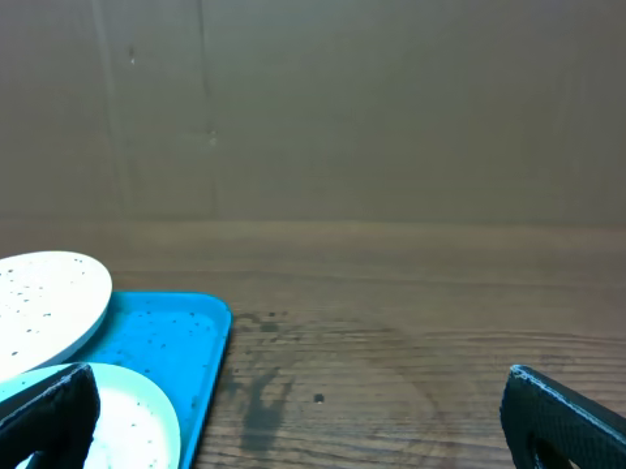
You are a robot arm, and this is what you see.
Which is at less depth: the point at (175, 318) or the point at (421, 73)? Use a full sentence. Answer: Measured from the camera, the closer of the point at (175, 318) and the point at (421, 73) is the point at (175, 318).
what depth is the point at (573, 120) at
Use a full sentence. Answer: Relative to the camera, the point at (573, 120) sits at a depth of 0.558m.
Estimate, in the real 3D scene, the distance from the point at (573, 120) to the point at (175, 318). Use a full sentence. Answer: The distance of the point at (573, 120) from the point at (175, 318) is about 0.547m.
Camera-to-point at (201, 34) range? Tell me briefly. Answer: The depth of the point at (201, 34) is 0.538m.
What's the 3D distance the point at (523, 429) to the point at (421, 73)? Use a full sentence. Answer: The vector from the point at (523, 429) to the point at (421, 73) has a length of 0.528m.
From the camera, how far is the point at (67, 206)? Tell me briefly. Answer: The point at (67, 206) appears at a camera distance of 0.650m.
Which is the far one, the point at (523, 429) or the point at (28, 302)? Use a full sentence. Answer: Of the point at (523, 429) and the point at (28, 302), the one sitting further away is the point at (28, 302).
